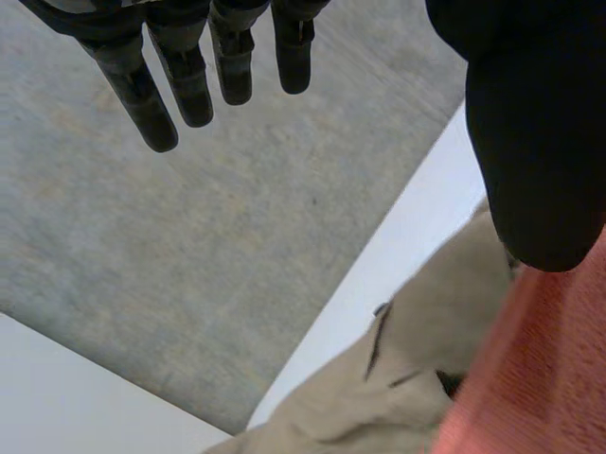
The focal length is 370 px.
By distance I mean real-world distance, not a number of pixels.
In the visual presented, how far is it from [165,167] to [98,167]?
3.41 inches

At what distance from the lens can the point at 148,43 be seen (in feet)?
1.595

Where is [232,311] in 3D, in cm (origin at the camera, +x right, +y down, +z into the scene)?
(-10.4, 11.9, 54.2)

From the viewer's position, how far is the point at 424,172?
1.673 ft

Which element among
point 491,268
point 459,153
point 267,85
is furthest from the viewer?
point 267,85

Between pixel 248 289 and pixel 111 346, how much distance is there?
0.693 feet

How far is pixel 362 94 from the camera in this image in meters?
0.526

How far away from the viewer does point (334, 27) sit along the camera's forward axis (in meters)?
0.511

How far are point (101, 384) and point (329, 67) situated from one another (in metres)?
0.532

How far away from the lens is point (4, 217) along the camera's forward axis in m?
0.490

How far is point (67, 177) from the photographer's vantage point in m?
0.493

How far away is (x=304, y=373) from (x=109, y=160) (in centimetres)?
38.3

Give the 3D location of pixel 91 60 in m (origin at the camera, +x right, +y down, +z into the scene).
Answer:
(-0.277, -0.222, 0.480)

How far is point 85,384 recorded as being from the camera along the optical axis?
480 mm

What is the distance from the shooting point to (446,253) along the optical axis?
247 millimetres

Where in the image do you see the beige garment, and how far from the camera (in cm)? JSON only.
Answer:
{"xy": [408, 378], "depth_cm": 19.1}

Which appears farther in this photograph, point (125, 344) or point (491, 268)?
point (125, 344)

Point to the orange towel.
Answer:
(540,378)

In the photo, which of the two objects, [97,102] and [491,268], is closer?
[491,268]
